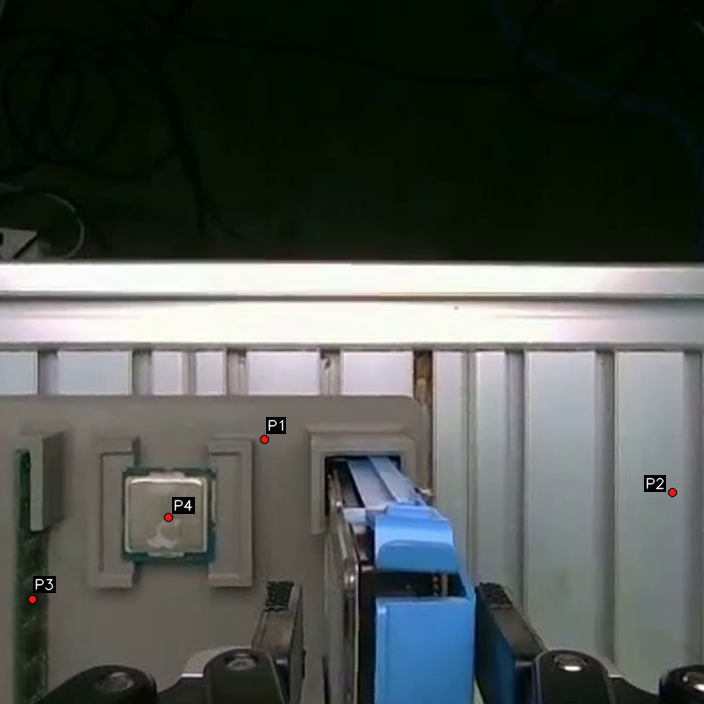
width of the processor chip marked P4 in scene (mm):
34
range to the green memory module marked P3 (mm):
273
